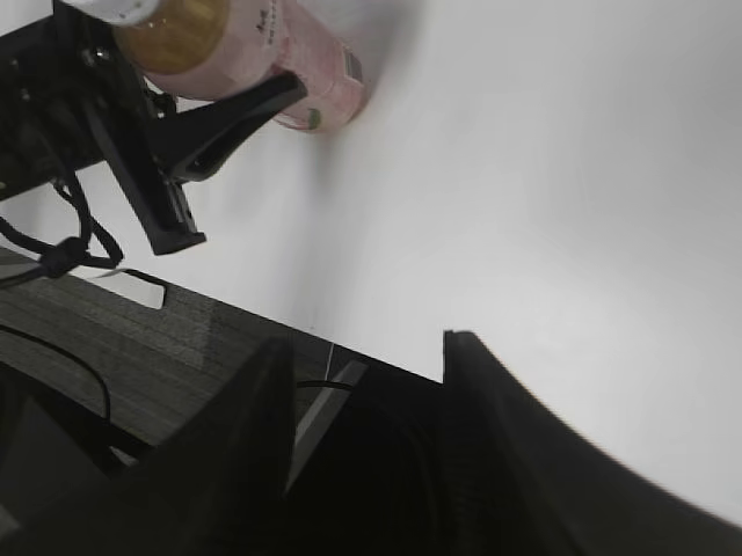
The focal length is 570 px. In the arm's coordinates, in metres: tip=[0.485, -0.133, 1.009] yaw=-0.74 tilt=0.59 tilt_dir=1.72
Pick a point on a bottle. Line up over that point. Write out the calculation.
Bottle: at (279, 58)
Spot straight below the gripper: (547, 275)
Gap right in the picture ≈ -0.101 m
Gap up in the picture ≈ 0.106 m
Picture right, in the arm's axes = (cos(yaw), sin(yaw)) = (cos(-0.74), sin(-0.74)) = (0.738, -0.674)
Picture up, in the arm's axes = (-sin(yaw), cos(yaw)) = (0.674, 0.738)
Move = gap right × picture right + gap up × picture up = -0.101 × (0.738, -0.674) + 0.106 × (0.674, 0.738) = (-0.003, 0.146) m
New position = tip + move = (0.485, -0.133) + (-0.003, 0.146) = (0.482, 0.013) m
Distance to move = √((-0.003)² + 0.146²) = 0.146 m
Lined up already (within 0.02 m)? 0.146 ≥ 0.02, so no
